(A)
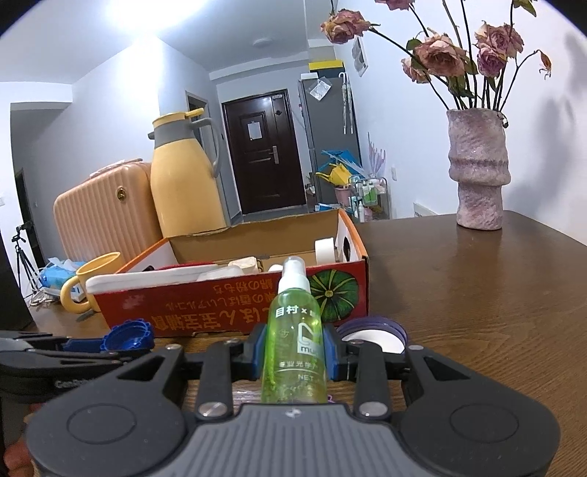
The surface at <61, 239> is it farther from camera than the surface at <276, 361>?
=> Yes
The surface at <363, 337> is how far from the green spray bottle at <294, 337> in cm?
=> 14.0
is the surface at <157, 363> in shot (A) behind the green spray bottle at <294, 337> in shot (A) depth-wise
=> No
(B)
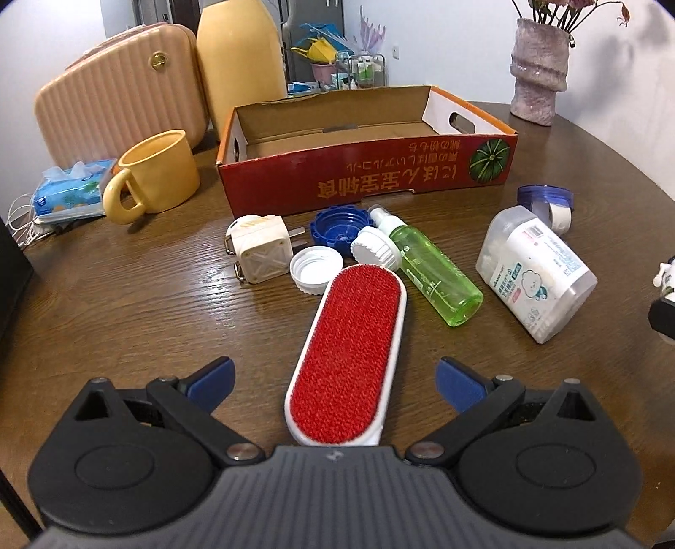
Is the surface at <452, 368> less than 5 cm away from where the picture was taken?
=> No
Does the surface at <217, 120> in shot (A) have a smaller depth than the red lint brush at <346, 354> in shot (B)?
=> No
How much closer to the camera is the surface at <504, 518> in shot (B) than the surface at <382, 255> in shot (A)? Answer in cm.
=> 38.2
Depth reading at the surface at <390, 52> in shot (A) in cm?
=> 114.8
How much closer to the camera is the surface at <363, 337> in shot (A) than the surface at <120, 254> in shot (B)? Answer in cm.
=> 5.8
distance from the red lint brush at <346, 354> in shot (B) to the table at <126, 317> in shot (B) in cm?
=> 20.5
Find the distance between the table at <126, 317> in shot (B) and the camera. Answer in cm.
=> 23.9
